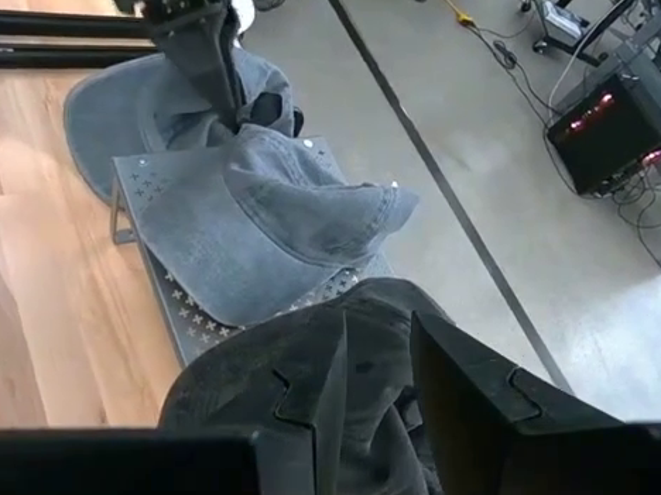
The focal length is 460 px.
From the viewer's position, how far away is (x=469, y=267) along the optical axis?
6.224 ft

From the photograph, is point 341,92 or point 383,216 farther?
point 341,92

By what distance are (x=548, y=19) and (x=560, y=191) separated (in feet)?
4.847

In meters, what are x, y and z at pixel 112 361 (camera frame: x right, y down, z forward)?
(-0.208, 0.109, 0.438)

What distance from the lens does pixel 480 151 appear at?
2.344m

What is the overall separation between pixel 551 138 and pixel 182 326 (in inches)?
111.57

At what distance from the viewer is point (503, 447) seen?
2.34 inches

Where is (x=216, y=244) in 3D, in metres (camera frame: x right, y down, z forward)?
(-0.081, -0.002, 0.330)

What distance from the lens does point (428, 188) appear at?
2045mm

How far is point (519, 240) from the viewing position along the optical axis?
2.108 m

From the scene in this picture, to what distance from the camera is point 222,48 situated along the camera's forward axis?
0.349m

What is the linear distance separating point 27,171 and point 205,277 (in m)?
0.308

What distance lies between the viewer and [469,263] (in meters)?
1.911

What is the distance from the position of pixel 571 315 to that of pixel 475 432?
220.7 centimetres

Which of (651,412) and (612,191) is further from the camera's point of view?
(612,191)

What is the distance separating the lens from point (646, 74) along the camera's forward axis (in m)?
2.268

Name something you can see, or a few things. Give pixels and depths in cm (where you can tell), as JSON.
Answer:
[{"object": "perforated grey metal rack", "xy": [146, 181], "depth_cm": 36.4}, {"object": "dark hat", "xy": [377, 367]}, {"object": "grey hat", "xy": [269, 222], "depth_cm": 33.0}]

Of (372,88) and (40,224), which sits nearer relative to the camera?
(40,224)
